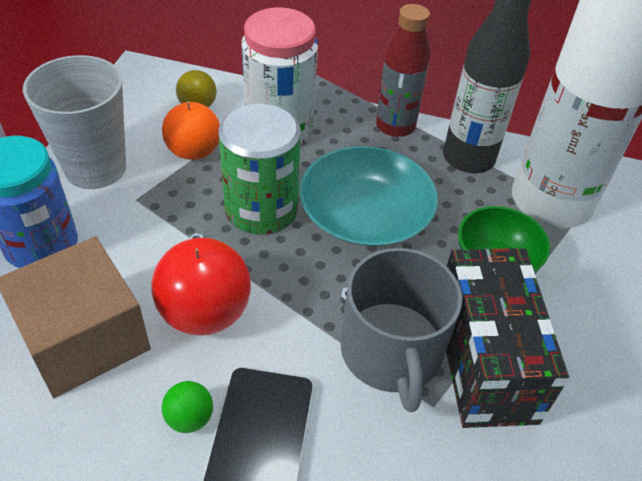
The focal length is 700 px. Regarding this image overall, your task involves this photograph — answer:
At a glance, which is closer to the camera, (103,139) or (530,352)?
(530,352)

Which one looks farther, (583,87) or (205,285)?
(583,87)

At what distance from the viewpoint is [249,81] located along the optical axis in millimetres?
713

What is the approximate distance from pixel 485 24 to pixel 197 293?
1.205 feet

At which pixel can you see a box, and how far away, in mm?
(75, 315), 538 mm

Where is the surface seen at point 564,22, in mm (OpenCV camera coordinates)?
(864, -773, 2472)

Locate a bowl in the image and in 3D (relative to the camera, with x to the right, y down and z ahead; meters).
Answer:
[505, 232], at (0.184, -0.008, 0.694)

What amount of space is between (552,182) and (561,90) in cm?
9.7

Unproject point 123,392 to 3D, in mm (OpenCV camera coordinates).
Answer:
(-162, 125, 571)

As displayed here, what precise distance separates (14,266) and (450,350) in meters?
0.41

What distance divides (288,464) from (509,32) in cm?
42.9

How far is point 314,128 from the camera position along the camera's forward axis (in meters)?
0.80

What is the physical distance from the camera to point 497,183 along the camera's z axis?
75.5cm

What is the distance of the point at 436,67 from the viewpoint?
7.405ft

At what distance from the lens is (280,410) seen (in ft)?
1.83

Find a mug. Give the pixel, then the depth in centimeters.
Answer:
[401, 309], 63.4 centimeters

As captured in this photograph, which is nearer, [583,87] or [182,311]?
[182,311]

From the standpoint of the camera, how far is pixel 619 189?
0.76m

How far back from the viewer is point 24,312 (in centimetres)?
53.7

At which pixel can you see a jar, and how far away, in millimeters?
(282, 63), 682 millimeters

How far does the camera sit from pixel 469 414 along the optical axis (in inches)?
21.53
